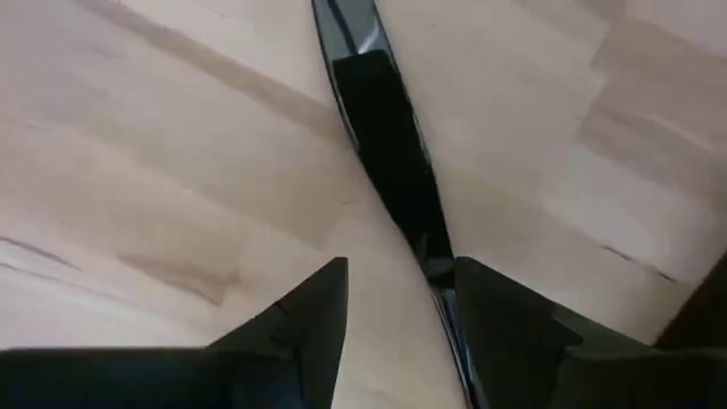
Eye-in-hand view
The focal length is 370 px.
Estimate the distance between the camera and the point at (666,18).
Answer: Approximately 106 millimetres.
whats closer to the camera the point at (489,26) or the point at (381,311)
Answer: The point at (489,26).
Say whether the point at (527,356) sits closer to the lens than the point at (685,127) does. (yes/no)
Answer: Yes.
Between the point at (685,127) and the point at (489,26), what's the distance?
Answer: Approximately 70 millimetres.
How far back from the lens is the point at (8,238)?
Answer: Approximately 125 millimetres.
